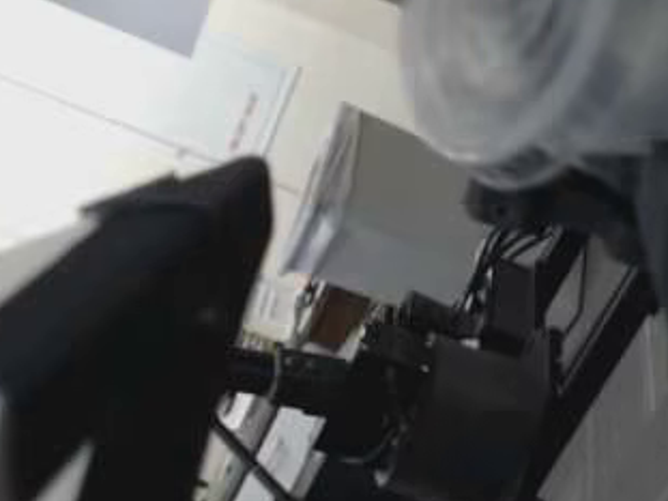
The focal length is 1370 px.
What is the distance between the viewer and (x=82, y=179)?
5.111 metres

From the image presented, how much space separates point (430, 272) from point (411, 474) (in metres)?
3.094

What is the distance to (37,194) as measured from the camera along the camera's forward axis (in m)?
5.139

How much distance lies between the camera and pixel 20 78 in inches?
195.75

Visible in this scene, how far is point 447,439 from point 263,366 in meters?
0.122

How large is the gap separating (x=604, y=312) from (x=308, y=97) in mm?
4288

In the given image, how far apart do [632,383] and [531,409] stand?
0.095 m

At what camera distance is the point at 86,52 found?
493.3 centimetres

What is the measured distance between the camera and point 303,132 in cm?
505.2

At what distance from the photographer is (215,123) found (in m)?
5.037

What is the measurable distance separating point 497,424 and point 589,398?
0.194ft

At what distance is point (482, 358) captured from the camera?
33.58 inches

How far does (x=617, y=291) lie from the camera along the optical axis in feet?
2.524

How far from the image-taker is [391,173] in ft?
13.270

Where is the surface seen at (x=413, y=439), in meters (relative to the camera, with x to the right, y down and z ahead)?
(0.048, 0.114, 0.829)

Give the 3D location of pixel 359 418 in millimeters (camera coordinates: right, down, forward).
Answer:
(16, 103, 849)

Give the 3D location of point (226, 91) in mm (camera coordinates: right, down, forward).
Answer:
(-390, -579, 4991)
